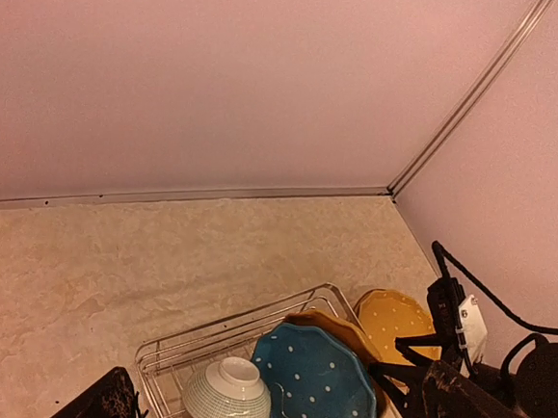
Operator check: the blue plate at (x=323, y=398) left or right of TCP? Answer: right
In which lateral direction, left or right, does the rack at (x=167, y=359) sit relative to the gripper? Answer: left
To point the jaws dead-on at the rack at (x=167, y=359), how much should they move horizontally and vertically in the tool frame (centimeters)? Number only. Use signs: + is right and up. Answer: (-14.9, -28.1)
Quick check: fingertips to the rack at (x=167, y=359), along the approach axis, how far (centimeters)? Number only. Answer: 24.1
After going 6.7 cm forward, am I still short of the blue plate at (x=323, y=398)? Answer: Yes
